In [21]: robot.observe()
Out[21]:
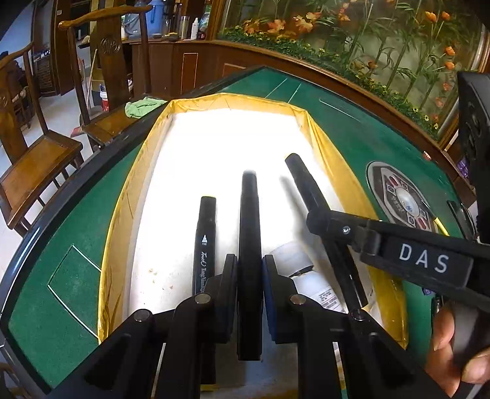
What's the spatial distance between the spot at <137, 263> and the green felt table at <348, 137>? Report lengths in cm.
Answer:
39.2 cm
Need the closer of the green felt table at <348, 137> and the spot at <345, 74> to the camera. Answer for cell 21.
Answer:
the green felt table at <348, 137>
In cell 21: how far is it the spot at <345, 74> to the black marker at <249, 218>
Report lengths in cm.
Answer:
130.6 cm
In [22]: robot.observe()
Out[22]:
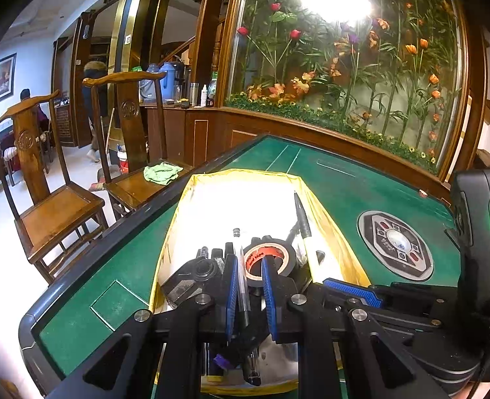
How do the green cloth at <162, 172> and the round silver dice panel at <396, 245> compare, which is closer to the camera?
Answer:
the round silver dice panel
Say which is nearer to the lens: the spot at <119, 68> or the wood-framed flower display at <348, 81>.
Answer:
the wood-framed flower display at <348, 81>
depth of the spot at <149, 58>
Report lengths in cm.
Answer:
150.6 cm
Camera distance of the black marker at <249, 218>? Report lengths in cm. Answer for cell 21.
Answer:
14.2 cm
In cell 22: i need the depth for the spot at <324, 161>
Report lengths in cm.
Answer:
57.6 cm
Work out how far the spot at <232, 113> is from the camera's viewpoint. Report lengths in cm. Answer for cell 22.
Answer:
135.6 cm
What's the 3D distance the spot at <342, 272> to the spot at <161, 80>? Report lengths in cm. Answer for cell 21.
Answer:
155.1 cm
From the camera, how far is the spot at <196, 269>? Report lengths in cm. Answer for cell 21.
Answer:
12.3 cm
